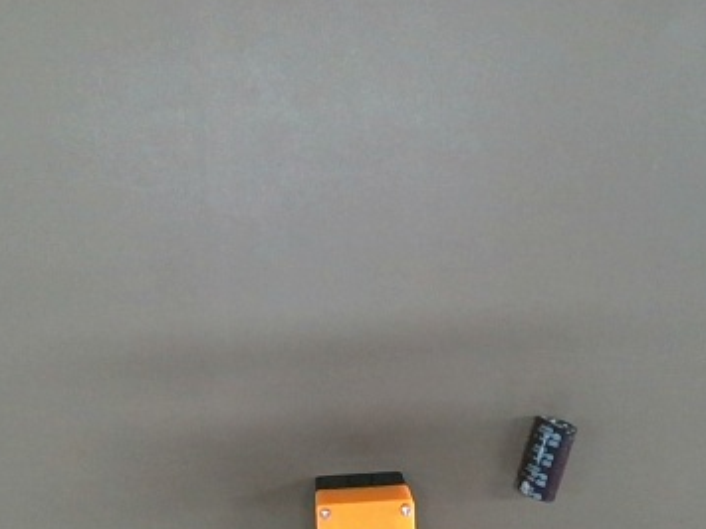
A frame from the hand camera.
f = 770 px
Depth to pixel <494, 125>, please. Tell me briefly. In camera coordinates, pixel <494, 125> has a depth of 23 inches.
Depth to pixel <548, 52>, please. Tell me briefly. In camera coordinates, pixel <548, 52> has a depth of 23 inches.
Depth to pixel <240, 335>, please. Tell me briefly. In camera coordinates, pixel <240, 335> has a depth of 23 inches.
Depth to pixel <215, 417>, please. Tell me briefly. In camera coordinates, pixel <215, 417> has a depth of 24 inches.
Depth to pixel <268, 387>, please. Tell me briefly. In camera coordinates, pixel <268, 387> has a depth of 24 inches.
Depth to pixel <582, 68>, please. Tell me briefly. In camera coordinates, pixel <582, 68> has a depth of 24 inches.
